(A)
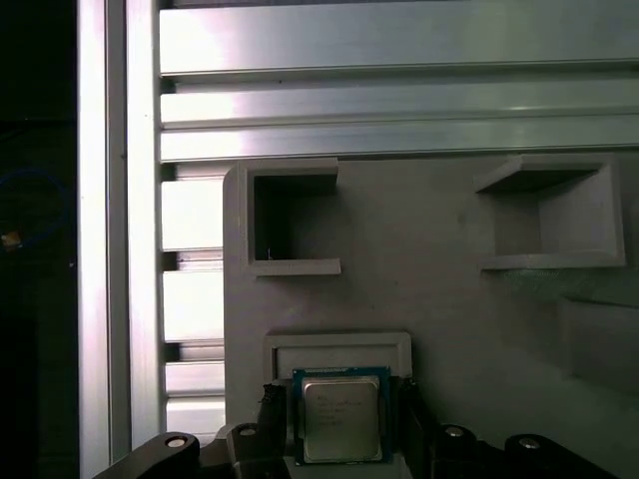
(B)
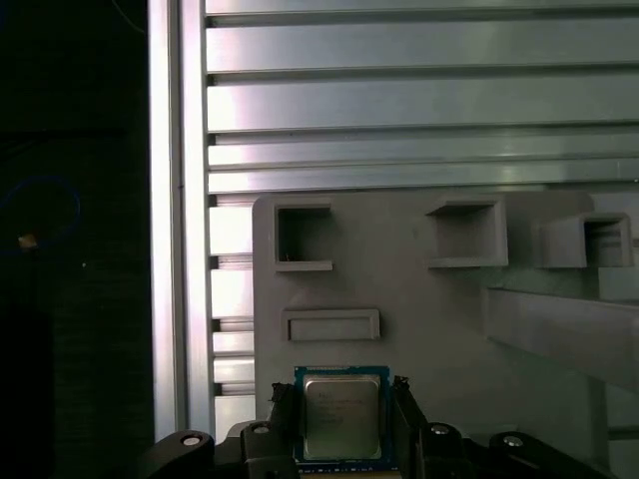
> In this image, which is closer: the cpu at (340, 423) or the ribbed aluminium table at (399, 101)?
the cpu
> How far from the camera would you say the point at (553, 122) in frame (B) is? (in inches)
~10.2 in
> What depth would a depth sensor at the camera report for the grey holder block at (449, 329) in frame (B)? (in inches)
~9.6 in
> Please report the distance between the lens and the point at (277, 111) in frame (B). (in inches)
~10.1 in
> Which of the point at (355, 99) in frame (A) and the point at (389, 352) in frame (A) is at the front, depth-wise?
the point at (389, 352) in frame (A)
